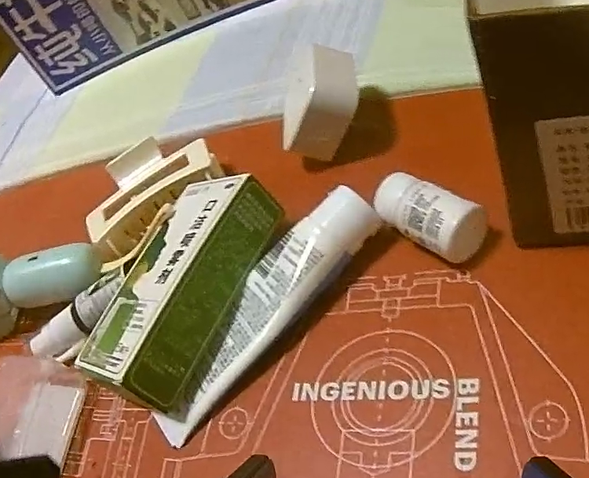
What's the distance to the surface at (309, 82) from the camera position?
about 30.1 cm

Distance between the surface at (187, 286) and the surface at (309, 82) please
about 12.4 cm

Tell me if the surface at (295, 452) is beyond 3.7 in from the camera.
yes

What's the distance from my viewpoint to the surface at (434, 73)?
about 34.0 cm

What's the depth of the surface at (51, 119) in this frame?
about 52.1 cm

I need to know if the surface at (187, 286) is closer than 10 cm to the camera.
no

